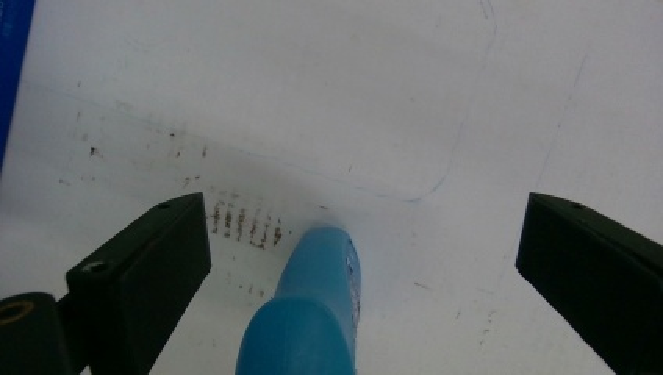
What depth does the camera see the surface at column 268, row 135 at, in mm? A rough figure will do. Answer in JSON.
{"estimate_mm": 284}

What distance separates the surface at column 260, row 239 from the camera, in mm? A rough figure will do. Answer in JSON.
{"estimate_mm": 295}

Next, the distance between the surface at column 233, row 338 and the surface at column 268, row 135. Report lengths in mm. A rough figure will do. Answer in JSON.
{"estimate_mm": 186}

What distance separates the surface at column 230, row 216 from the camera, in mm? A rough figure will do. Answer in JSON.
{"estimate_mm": 295}

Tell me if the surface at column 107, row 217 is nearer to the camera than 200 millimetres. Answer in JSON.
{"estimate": false}

